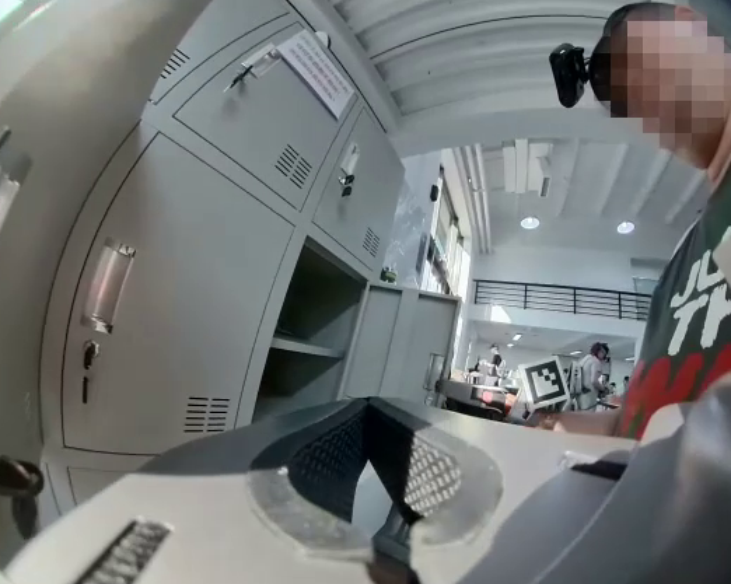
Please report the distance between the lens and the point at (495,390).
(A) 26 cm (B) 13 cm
A
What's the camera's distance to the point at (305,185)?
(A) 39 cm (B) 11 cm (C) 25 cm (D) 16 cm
A
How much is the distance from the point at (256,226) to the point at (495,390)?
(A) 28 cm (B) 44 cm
B
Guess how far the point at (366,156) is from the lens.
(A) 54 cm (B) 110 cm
A
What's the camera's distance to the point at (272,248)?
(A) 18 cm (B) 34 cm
B
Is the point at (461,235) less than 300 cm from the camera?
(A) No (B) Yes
A
